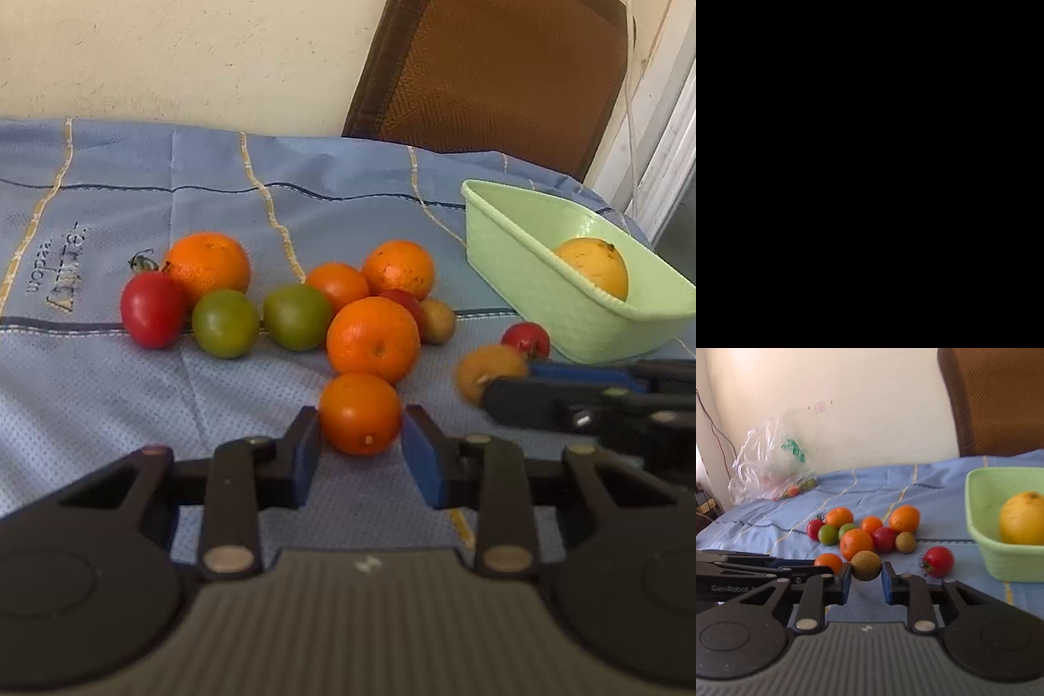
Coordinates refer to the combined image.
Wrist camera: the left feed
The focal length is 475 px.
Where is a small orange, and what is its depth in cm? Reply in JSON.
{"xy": [360, 412], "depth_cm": 15.1}
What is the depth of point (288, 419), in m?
0.169
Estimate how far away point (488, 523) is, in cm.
6.9
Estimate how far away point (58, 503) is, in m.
0.065
